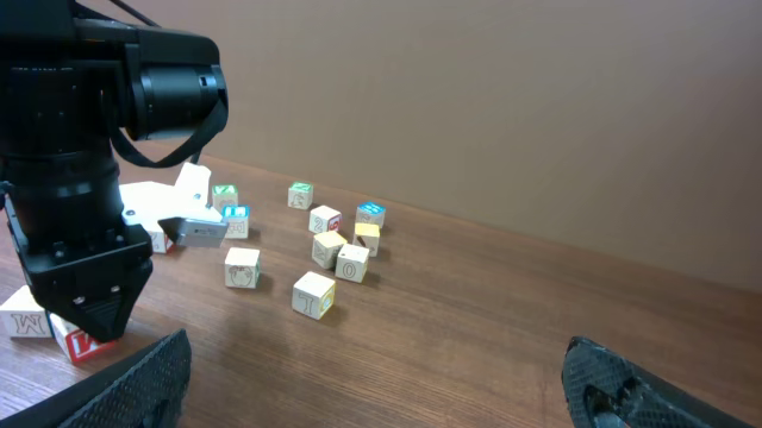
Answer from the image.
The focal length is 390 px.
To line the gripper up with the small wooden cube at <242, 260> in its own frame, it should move 5.4 inches to the left and 5.2 inches down.
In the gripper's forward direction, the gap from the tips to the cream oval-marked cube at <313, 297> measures 8.6 inches.
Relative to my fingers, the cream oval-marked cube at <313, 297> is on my left.
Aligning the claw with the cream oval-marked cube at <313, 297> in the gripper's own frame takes 2.4 inches to the left and 5.8 inches down.
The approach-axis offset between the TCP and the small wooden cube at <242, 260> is 10.1 inches.
